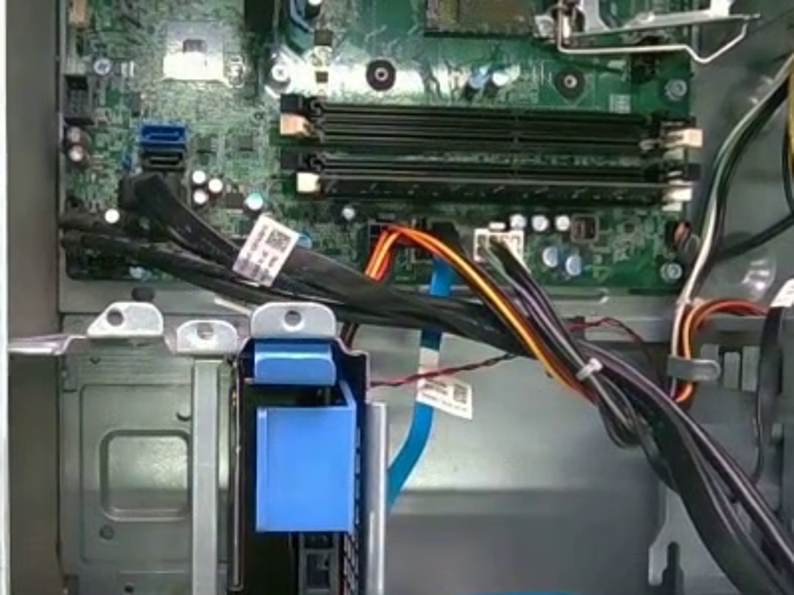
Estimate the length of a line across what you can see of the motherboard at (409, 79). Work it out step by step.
True size ≈ 24.4 cm
Opposite edges: (62, 79), (689, 79)
Size in pixels = 689 − 62 = 627 px
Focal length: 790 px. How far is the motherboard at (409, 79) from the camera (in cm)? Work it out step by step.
Depth = focal length × true size / size in pixels = 790 × 24.4 / 627 = 30.7 cm
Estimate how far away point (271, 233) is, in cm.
23.0
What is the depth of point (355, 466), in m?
0.169
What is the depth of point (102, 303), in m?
0.306
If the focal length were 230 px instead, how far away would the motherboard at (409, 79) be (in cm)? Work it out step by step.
Depth = focal length × true size / size in pixels = 230 × 24.4 / 627 = 9.0 cm
